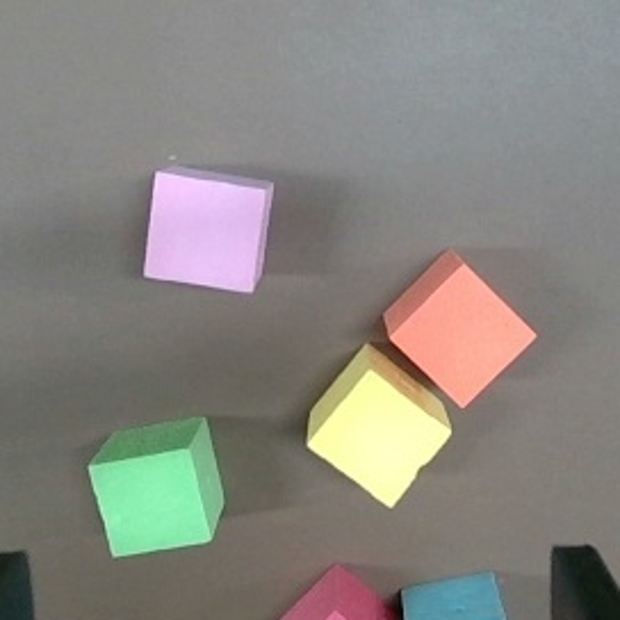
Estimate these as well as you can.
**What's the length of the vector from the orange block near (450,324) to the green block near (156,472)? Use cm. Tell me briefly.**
~18.8 centimeters

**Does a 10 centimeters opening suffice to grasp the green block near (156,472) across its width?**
Yep.

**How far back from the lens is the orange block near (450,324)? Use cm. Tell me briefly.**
Looks like 49.4 centimeters.

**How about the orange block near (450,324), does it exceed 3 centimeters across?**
Yep.

